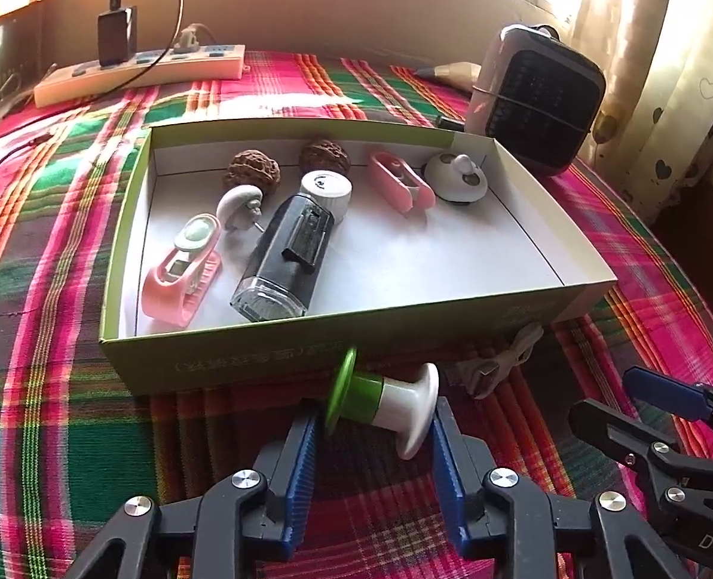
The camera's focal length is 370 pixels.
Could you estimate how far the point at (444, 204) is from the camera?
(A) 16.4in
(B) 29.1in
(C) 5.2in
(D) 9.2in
D
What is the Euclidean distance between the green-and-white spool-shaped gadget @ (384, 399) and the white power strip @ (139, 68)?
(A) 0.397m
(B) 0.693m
A
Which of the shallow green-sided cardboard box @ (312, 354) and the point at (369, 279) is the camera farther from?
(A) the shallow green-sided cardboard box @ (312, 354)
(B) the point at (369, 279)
B
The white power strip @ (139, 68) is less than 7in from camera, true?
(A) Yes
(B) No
B
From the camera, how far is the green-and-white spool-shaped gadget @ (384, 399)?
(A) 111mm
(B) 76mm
A
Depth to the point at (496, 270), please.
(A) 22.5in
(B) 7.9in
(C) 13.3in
B
